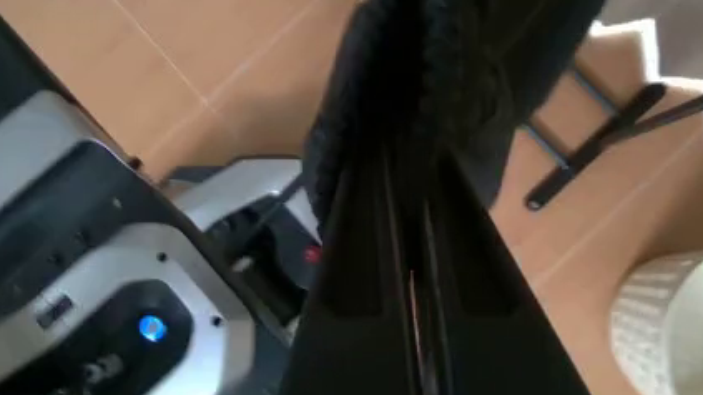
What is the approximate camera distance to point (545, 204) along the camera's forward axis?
1174mm

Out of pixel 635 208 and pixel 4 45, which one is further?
pixel 635 208

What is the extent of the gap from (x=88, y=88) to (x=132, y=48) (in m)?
0.14

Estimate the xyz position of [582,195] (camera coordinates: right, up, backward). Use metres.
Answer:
(0.515, 0.007, -1.196)

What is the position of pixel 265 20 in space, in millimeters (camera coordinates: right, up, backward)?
(-204, 424, -1284)

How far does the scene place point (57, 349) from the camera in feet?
1.26

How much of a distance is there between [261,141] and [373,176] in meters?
1.18

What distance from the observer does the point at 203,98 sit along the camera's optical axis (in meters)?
1.29

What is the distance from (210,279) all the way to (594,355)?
1042 mm

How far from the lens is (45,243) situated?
1.301 feet

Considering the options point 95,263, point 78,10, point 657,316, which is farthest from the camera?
point 78,10

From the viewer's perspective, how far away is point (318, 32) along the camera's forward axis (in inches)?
50.04

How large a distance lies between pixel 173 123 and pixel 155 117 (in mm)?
49

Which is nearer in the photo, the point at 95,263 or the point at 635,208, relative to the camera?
the point at 95,263

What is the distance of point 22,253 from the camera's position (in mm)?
394

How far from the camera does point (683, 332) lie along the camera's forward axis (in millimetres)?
1145

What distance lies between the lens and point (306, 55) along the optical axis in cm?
127.1

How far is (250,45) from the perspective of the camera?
1284 mm

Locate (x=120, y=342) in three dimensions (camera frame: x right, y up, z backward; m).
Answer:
(-0.166, -0.105, -0.400)

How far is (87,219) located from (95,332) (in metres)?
0.08

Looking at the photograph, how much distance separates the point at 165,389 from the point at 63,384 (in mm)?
70

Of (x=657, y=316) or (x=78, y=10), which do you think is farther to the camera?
(x=78, y=10)

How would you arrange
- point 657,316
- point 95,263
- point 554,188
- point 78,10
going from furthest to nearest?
point 78,10 > point 554,188 > point 657,316 > point 95,263
